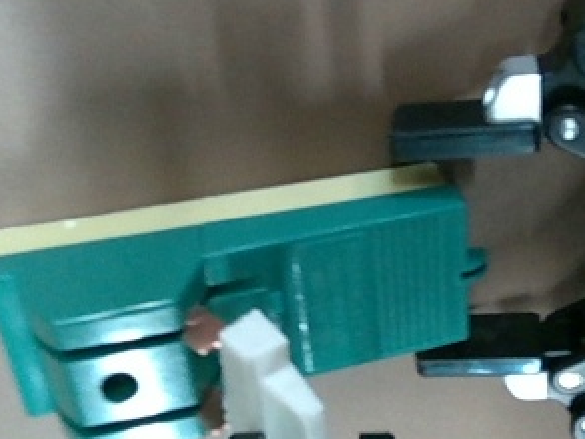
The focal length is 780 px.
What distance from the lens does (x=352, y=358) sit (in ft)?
0.674

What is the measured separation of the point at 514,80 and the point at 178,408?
0.366ft

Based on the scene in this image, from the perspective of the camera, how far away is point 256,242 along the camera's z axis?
189mm

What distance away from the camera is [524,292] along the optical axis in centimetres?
24.4

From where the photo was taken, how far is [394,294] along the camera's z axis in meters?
0.200

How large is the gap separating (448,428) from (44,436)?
0.129 m

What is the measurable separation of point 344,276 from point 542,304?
88 millimetres

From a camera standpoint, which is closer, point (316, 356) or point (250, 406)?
point (250, 406)

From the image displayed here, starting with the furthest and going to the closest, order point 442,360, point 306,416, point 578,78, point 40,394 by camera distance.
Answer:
point 442,360
point 40,394
point 578,78
point 306,416

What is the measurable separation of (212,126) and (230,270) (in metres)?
0.040

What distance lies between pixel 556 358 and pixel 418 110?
83 mm

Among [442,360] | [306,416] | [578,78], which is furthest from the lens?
[442,360]

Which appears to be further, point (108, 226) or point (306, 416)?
point (108, 226)

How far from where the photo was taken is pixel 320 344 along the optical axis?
20.2 cm

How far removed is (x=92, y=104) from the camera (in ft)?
0.647

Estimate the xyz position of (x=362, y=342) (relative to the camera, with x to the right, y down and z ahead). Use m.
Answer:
(0.019, 0.032, 0.204)

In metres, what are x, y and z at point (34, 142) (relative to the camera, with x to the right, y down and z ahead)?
(-0.064, -0.019, 0.199)

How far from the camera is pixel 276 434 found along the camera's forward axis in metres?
0.154

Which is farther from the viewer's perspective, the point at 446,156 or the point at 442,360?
the point at 442,360

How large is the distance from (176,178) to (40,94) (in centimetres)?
3.9

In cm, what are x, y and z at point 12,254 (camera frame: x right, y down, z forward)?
(-6.8, 0.8, 19.6)

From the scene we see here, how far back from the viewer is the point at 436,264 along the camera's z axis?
199 mm

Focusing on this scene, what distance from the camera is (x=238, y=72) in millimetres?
199
